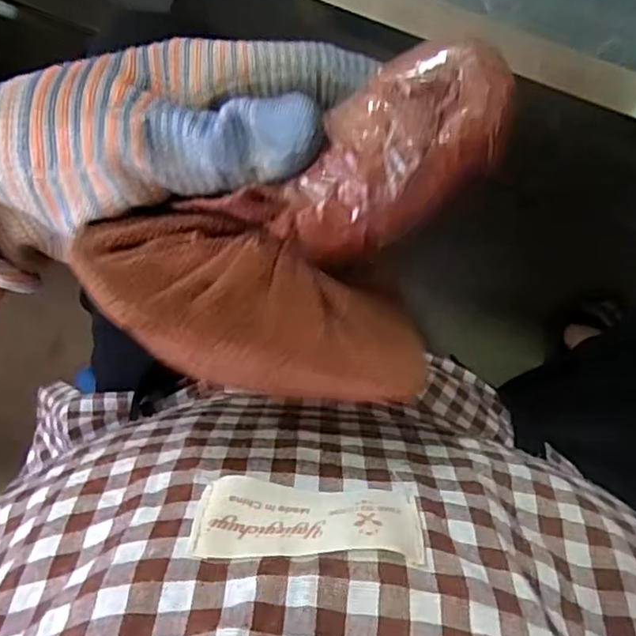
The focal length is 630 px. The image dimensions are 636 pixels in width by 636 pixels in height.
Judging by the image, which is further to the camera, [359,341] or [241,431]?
[241,431]

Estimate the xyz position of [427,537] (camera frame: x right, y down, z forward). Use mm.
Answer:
(30, 61, 172)

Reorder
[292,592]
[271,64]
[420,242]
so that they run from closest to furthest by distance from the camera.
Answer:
[292,592]
[271,64]
[420,242]

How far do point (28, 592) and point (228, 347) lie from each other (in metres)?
0.08

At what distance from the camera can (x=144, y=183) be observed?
19.0 cm

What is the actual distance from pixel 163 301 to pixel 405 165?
0.08m

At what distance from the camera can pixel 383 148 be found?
0.19 metres

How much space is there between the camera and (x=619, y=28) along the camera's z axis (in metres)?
0.37

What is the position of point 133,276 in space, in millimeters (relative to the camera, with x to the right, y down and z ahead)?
(-50, -11, 171)

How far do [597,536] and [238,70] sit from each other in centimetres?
19.1

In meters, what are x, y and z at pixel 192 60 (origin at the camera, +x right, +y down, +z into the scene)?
(-0.039, -0.080, 0.199)

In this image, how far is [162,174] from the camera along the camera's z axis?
0.610ft

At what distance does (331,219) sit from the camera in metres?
0.20

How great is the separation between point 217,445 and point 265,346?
0.05m

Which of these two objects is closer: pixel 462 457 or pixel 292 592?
pixel 292 592

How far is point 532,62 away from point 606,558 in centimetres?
29.1

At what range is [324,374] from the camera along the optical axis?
0.18 m

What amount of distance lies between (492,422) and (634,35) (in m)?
0.24

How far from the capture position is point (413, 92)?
0.19 metres

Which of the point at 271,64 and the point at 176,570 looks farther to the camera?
the point at 271,64

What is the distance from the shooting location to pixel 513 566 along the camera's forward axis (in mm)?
172

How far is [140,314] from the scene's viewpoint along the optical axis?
0.534 ft

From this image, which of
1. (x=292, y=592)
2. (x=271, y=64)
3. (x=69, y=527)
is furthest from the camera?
(x=271, y=64)
